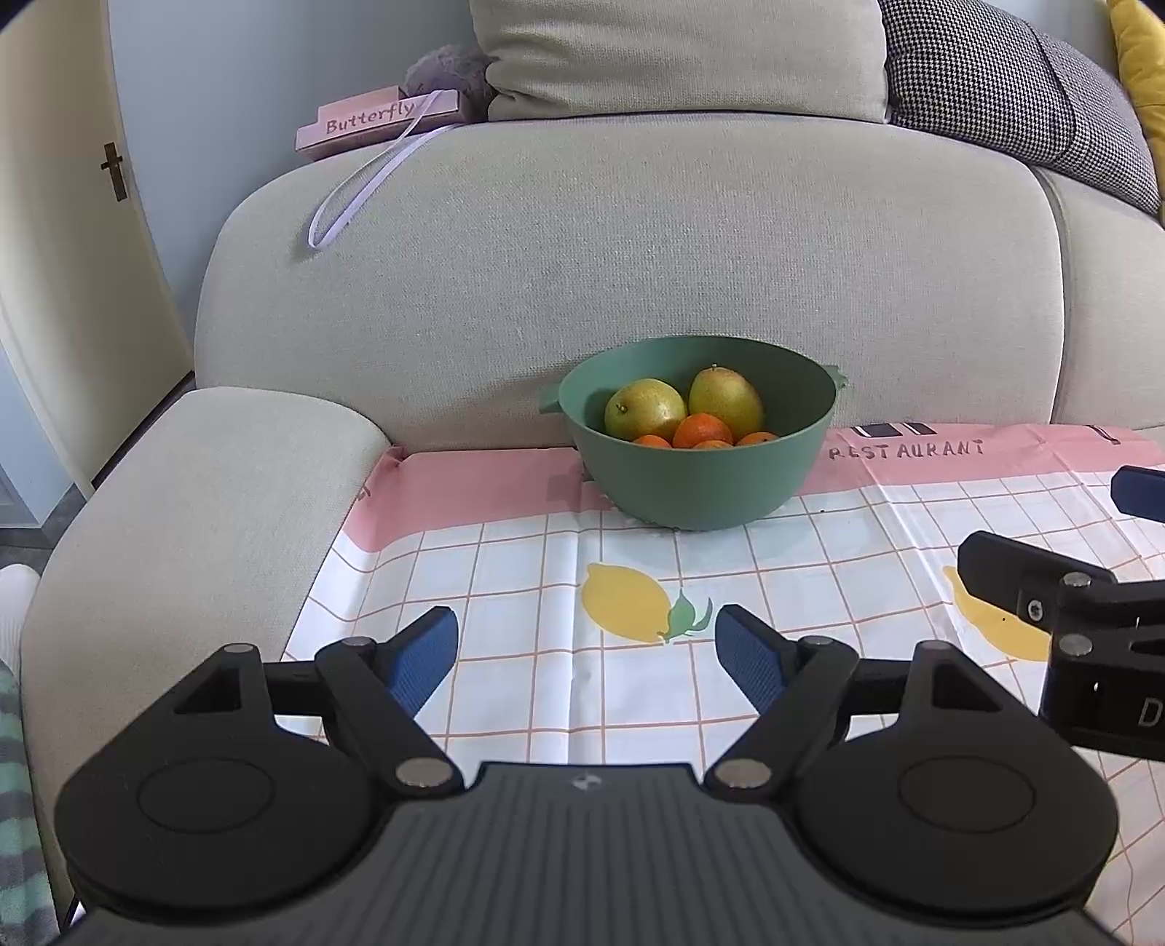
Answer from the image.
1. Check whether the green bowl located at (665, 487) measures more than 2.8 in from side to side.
yes
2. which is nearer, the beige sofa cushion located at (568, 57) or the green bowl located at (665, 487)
green bowl
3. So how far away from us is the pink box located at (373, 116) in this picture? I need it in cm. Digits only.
43.4
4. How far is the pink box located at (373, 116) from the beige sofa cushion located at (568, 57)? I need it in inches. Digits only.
8.3
